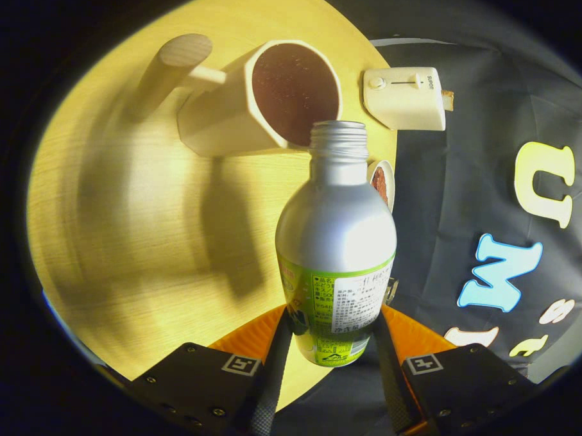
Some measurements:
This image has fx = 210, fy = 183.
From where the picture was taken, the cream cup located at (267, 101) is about 0.188 m away.
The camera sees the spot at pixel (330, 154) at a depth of 0.082 m.
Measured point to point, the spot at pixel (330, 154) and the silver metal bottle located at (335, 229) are 0.036 m apart.
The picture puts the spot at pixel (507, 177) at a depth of 0.389 m.
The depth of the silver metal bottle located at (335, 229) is 0.080 m.
